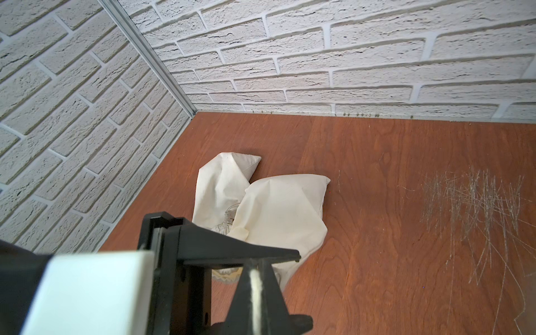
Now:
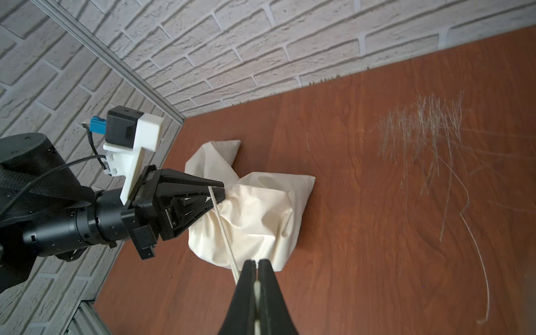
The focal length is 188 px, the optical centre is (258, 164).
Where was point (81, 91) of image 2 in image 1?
[90, 59]
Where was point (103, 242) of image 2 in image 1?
moved
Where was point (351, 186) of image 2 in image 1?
[387, 248]
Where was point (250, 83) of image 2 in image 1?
[279, 96]
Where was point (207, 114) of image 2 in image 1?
[224, 114]
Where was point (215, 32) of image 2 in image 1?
[259, 36]
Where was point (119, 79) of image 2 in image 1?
[134, 55]
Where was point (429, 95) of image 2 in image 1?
[482, 170]
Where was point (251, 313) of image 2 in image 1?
on the gripper
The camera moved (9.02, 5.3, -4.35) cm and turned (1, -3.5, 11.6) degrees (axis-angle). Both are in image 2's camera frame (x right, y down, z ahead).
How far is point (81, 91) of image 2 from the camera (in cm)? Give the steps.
Same point in image 1: (90, 59)
Lens distortion: small, but non-square pixels can throw off triangulation
Depth by eye ≈ 63.5 cm
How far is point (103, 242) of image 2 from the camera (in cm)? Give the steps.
Same point in image 1: it moved, so can't triangulate
Depth by eye ≈ 21.8 cm
